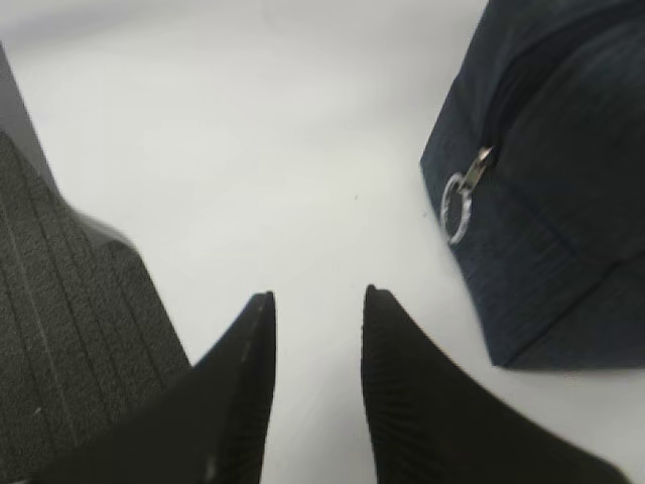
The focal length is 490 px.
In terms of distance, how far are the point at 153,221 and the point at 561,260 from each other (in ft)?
0.678

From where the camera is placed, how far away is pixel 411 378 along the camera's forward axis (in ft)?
0.265

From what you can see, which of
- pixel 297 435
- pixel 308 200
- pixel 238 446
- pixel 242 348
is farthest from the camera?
pixel 308 200

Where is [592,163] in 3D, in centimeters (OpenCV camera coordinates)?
(7.0, -1.6, 13.0)

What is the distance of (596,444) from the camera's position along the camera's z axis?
0.223 m

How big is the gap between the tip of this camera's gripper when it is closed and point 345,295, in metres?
0.133

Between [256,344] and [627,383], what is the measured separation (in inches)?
8.72

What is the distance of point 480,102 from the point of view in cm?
17.9

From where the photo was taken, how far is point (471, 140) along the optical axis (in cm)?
19.4

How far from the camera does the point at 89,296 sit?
970 millimetres

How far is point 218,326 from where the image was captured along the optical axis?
0.244 meters

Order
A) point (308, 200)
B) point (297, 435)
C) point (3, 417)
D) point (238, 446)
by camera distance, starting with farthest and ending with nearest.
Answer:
point (3, 417) > point (308, 200) > point (297, 435) > point (238, 446)

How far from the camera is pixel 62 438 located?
82.9 cm

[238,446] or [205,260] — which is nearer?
[238,446]

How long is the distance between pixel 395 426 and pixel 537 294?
122 millimetres

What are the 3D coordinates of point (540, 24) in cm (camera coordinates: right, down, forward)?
(6.1, -5.6, 14.1)

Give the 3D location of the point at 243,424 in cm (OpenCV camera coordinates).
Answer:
(-1.2, 3.0, 7.4)

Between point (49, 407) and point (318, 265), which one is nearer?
point (318, 265)

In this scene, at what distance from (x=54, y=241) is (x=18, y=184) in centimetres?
20.6

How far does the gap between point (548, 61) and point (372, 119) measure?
0.195 metres

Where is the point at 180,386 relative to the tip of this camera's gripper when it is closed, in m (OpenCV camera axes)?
(-0.022, 0.001, -0.042)

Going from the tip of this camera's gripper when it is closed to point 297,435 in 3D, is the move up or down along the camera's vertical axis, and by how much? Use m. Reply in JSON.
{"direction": "down", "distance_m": 0.067}

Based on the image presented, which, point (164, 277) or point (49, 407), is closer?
point (164, 277)

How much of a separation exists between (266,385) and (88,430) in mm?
887

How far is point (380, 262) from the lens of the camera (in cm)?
26.4

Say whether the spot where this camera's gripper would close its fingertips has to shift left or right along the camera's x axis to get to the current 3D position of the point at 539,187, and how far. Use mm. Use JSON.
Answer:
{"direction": "right", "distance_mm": 70}

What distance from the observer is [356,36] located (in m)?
0.376
